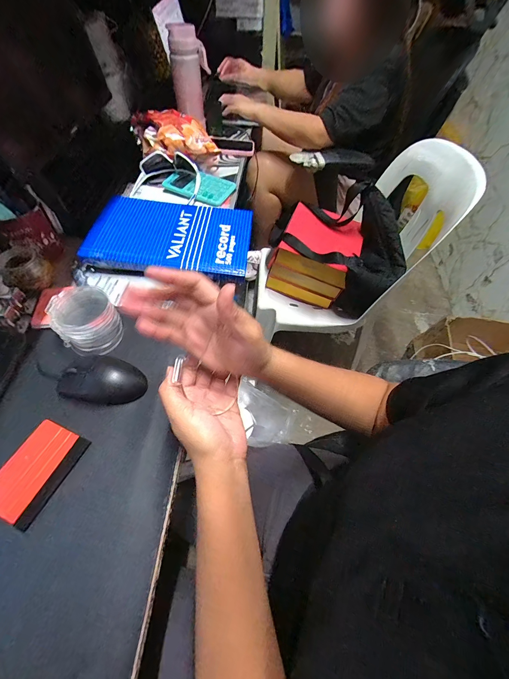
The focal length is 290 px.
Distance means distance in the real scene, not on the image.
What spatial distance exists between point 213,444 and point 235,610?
0.13 m

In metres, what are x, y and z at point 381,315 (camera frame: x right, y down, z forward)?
(0.586, -0.112, 1.335)

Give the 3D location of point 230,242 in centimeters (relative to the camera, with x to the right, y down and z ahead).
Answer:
(-4.4, -18.1, 54.1)

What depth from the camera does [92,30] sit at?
2.538 feet

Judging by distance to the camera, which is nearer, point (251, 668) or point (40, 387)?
point (251, 668)

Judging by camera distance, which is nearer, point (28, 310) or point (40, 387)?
point (40, 387)

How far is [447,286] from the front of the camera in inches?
59.17

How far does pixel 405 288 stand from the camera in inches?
58.86

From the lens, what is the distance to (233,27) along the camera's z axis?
1207mm

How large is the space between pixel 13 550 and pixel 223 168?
83.0cm

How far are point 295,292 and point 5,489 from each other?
0.75 meters

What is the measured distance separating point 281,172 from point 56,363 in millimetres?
878

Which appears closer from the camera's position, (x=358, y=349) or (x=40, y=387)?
(x=40, y=387)

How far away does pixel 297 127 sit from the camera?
2.830 feet

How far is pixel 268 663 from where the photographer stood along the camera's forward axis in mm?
226

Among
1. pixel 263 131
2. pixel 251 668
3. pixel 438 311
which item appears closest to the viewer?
pixel 251 668

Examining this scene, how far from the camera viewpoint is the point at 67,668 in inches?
10.29

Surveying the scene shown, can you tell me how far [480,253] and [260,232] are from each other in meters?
1.01

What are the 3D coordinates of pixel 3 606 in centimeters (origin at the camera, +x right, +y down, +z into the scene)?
(-23.6, 25.0, 27.2)

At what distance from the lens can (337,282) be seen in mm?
767

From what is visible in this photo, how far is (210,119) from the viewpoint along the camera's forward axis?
85.3 centimetres

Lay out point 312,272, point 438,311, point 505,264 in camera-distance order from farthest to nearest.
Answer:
point 438,311, point 505,264, point 312,272

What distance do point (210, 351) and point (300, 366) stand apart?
11.2 centimetres
